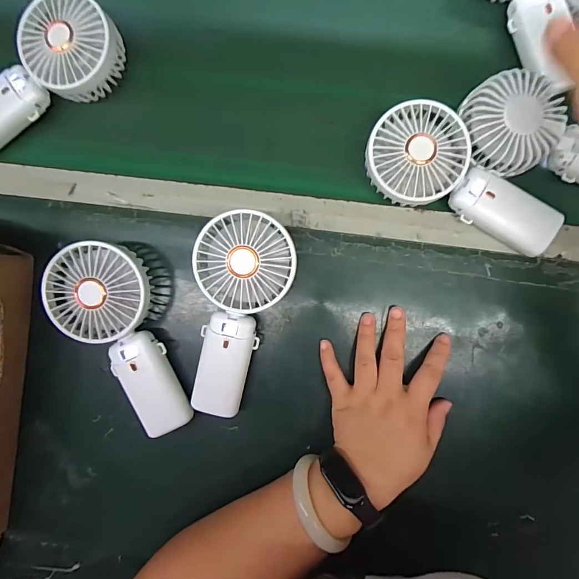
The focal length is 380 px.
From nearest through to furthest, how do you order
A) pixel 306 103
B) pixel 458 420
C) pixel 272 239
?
pixel 272 239 < pixel 458 420 < pixel 306 103

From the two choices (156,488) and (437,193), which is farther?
(156,488)

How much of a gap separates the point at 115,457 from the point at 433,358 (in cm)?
31.7

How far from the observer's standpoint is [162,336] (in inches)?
14.89

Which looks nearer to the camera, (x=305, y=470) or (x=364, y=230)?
(x=305, y=470)

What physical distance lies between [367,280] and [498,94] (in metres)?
0.195

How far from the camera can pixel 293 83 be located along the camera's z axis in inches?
15.43

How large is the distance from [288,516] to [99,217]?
32.0cm

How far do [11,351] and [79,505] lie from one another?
166mm

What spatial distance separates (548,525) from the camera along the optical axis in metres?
0.359

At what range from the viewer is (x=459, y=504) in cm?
35.1

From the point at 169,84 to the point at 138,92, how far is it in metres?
0.033

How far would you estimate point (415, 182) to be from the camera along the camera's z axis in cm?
33.2

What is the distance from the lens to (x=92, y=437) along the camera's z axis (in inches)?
14.51

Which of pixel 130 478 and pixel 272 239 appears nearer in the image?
pixel 272 239

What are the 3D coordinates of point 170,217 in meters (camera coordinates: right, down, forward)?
(-0.116, -0.071, 0.370)

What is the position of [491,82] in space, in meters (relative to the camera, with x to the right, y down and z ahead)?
(0.177, -0.181, 0.331)

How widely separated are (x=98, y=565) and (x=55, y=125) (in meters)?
0.439

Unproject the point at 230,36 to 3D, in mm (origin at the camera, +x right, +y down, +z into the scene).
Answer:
(-60, -260, 389)

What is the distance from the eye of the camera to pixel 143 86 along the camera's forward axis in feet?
1.273

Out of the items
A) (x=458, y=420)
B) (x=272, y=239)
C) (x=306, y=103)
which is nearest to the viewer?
(x=272, y=239)

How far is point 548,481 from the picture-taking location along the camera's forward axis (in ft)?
1.196

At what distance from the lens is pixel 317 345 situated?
14.33 inches
